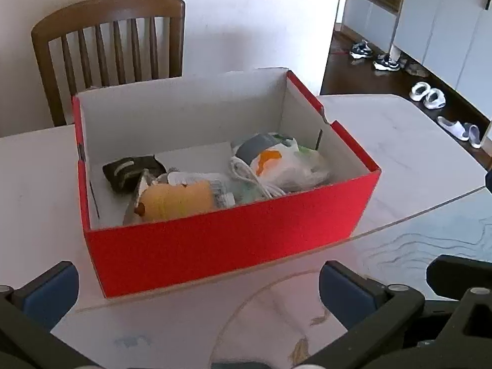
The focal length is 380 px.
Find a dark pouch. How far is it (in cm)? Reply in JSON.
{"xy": [123, 174], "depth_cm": 43.0}
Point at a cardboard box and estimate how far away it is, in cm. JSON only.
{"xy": [188, 122], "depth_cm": 48.2}
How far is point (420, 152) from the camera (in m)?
0.533
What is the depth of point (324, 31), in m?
1.285
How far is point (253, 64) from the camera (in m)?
1.302
